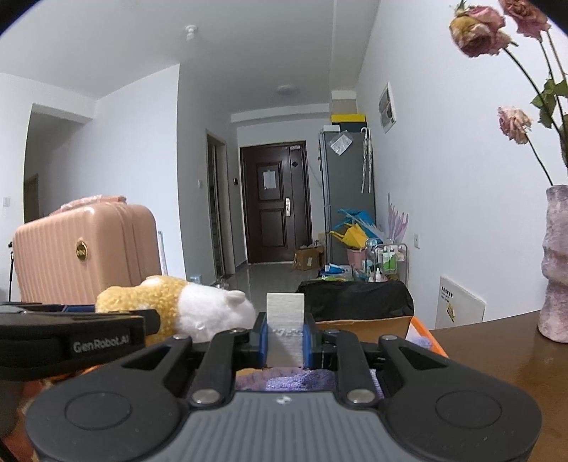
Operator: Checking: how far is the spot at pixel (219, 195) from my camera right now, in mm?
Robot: 3798 millimetres
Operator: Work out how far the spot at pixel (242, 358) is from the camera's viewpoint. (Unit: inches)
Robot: 3.6 inches
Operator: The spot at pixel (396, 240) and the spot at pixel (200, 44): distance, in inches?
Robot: 104.0 inches
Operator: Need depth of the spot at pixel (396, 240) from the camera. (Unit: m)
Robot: 2.014 metres
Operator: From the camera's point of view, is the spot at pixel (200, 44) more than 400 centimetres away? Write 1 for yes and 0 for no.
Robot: 0
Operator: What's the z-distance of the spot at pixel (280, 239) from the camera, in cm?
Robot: 469.3 centimetres
